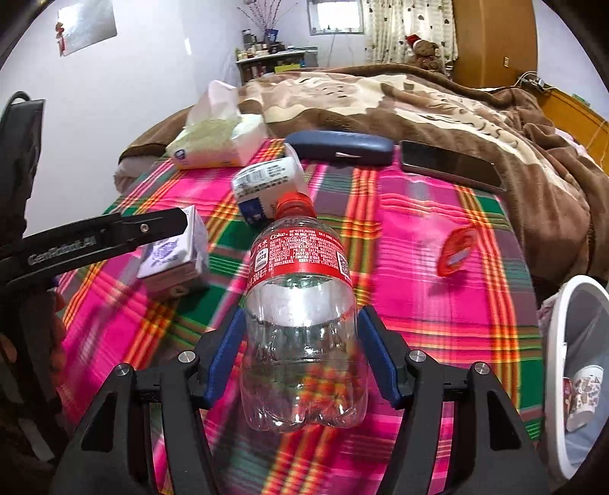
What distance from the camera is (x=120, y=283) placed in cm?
19.0

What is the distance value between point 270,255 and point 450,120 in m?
0.78

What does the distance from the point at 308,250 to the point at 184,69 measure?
1946 millimetres

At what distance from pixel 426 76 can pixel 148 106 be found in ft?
5.65

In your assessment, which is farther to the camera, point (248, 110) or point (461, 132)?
point (248, 110)

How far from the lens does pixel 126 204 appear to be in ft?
0.98

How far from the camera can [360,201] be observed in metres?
0.22

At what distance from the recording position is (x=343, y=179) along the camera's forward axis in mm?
251

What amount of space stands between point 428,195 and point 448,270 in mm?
104

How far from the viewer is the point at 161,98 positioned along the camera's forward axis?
3.706 ft

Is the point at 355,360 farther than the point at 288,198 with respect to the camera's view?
No

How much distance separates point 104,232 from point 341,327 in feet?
0.38

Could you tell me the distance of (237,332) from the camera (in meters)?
0.10

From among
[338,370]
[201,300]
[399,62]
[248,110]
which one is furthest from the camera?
[399,62]

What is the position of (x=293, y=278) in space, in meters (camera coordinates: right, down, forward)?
(-0.002, 0.012, 0.108)

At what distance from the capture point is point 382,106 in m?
0.61

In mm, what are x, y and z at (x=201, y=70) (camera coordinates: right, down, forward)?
(-790, -1481, 1358)

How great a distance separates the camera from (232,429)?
106 mm

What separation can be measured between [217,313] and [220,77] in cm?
226.2

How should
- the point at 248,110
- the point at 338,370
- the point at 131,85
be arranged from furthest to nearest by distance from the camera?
the point at 131,85 > the point at 248,110 > the point at 338,370

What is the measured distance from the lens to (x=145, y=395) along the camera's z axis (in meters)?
0.06

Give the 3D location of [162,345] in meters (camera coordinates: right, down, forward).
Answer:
(-0.103, 0.070, 0.146)

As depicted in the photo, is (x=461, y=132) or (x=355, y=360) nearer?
(x=355, y=360)
